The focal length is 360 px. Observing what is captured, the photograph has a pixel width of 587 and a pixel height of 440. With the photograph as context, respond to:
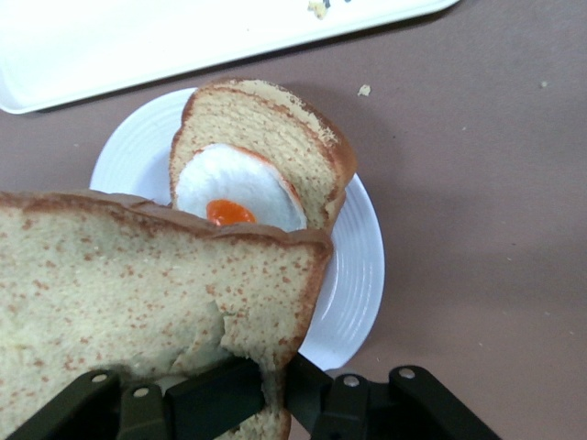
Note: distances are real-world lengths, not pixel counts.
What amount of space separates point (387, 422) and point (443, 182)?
0.160 m

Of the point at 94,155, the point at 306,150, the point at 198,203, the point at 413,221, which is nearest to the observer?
the point at 306,150

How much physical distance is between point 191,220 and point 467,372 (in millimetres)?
227

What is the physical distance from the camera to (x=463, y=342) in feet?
0.792

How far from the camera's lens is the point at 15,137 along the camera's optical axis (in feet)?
1.004

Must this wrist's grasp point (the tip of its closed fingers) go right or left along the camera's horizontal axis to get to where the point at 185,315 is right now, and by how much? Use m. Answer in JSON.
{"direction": "left", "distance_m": 0.026}

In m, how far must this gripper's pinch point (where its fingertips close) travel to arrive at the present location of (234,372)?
0.046

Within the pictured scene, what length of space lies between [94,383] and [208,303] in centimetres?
3.9

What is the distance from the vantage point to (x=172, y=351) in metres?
0.118

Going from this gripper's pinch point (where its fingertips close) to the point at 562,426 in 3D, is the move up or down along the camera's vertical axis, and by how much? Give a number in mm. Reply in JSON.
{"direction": "down", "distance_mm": 78}

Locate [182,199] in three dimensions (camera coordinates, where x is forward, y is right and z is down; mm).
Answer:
(210, -67, -13)

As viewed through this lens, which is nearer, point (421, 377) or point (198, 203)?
point (421, 377)

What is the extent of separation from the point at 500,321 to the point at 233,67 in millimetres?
242

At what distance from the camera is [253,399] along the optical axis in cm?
12.1

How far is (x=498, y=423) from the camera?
9.81 inches

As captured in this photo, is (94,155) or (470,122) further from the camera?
(94,155)

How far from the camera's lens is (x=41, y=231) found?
4.60 inches

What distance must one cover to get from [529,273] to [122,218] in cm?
22.8

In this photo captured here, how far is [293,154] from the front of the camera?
179 millimetres

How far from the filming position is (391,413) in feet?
0.322

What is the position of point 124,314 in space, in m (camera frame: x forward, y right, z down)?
(0.120, -0.058, 0.032)

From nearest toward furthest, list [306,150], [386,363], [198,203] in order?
[306,150]
[198,203]
[386,363]

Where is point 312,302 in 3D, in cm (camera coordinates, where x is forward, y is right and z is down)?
(11.7, 0.5, 2.7)

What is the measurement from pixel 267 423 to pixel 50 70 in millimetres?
299

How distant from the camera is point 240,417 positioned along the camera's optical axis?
9.8cm

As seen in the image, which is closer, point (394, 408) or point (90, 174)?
point (394, 408)

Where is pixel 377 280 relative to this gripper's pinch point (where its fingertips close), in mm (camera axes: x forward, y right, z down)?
(48, 60, -24)
